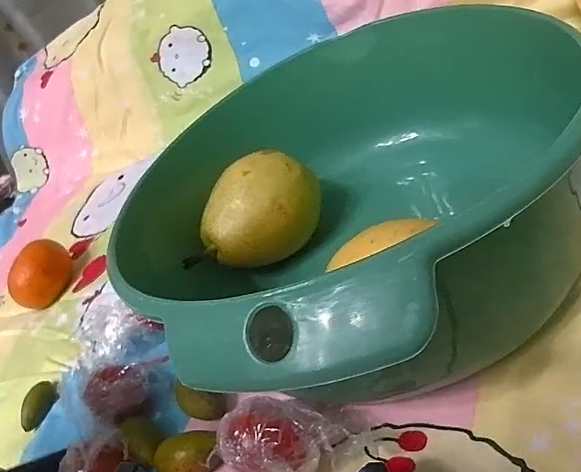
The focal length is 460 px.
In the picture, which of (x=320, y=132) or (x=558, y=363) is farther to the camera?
(x=320, y=132)

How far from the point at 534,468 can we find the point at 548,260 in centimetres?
5.9

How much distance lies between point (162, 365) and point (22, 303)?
0.222 metres

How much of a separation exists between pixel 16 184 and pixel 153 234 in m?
0.623

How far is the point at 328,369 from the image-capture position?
8.9cm

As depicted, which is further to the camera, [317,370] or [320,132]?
[320,132]

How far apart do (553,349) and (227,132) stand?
0.649ft

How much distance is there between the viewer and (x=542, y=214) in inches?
3.82

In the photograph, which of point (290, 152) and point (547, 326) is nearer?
point (547, 326)

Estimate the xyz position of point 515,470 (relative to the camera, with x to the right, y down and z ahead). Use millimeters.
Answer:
(68, 63, 110)

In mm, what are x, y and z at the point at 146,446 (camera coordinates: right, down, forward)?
(-61, 86, 172)

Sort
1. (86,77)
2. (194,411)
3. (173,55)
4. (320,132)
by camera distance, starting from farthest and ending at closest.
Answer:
1. (86,77)
2. (173,55)
3. (320,132)
4. (194,411)

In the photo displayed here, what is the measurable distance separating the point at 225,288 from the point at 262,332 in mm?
127

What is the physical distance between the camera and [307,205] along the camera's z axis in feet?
0.747

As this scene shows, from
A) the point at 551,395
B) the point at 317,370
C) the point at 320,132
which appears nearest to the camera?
the point at 317,370

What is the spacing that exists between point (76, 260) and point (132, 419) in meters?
0.265

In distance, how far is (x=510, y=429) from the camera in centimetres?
12.2

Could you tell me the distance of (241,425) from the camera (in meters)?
0.143

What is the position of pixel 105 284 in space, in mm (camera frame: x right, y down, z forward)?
(-140, 33, 330)

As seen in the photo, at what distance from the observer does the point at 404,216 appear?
0.751 ft

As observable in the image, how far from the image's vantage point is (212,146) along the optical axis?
0.835 ft

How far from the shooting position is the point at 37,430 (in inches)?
9.15

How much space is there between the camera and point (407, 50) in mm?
238
